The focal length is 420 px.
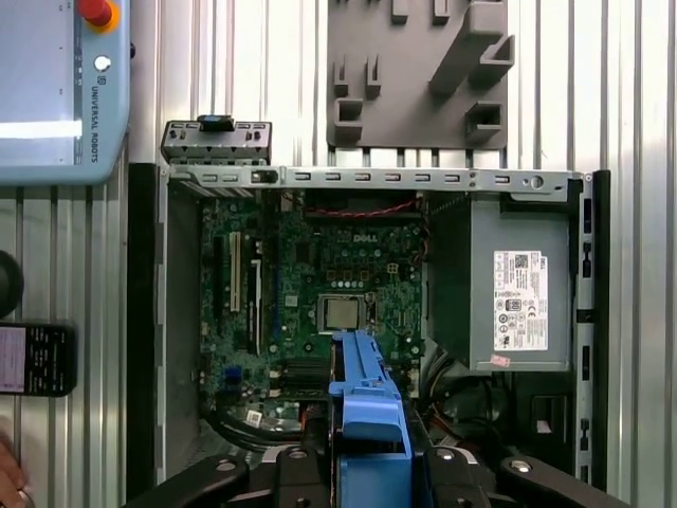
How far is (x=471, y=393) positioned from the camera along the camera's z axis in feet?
1.55

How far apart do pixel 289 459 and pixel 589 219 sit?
0.30 m

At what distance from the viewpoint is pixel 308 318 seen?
18.08 inches

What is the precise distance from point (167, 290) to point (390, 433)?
0.24m

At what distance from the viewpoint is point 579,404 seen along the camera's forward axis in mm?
314

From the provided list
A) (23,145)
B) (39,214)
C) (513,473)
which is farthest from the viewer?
(39,214)

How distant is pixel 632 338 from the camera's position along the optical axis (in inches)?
19.15

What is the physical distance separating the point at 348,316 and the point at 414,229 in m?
0.12

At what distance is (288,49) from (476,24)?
0.23 m

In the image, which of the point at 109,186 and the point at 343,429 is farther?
the point at 109,186

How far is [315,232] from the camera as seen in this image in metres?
0.46

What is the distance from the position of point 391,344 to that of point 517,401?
15.2 centimetres

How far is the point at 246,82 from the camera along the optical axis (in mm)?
477

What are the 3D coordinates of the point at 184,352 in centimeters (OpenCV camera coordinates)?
(-15.0, 9.1, 40.4)

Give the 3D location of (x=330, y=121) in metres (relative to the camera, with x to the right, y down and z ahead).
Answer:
(-0.009, -0.157, 0.475)

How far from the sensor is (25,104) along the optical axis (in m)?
0.44

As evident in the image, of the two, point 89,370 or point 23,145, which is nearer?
point 23,145

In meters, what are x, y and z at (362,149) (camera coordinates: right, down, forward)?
(0.027, -0.126, 0.481)

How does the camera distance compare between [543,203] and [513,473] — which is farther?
[543,203]

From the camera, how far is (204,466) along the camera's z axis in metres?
0.10

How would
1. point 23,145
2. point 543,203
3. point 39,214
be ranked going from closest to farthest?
1. point 543,203
2. point 23,145
3. point 39,214

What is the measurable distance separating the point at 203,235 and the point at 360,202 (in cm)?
21.4

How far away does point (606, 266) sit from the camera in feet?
1.02
